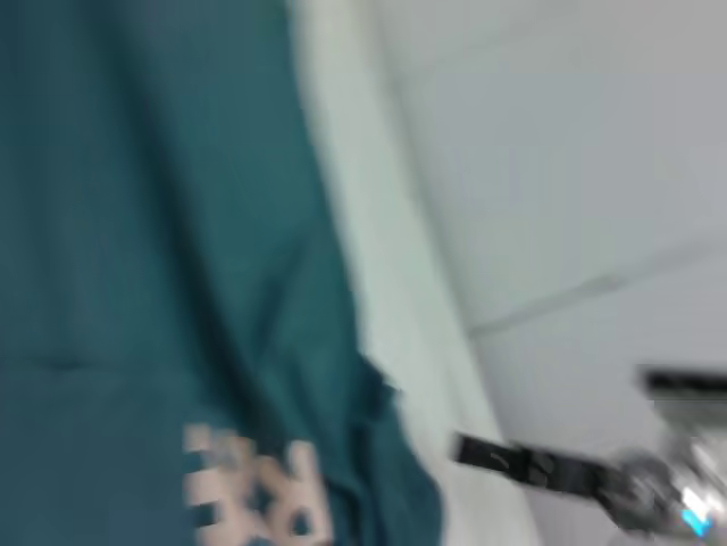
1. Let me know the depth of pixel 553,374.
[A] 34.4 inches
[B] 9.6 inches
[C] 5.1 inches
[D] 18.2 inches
[A] 34.4 inches
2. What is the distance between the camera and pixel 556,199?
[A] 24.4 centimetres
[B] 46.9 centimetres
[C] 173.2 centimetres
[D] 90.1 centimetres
[D] 90.1 centimetres
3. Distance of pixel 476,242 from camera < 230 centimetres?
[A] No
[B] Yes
[B] Yes
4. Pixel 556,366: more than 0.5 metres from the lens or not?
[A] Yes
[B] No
[A] Yes
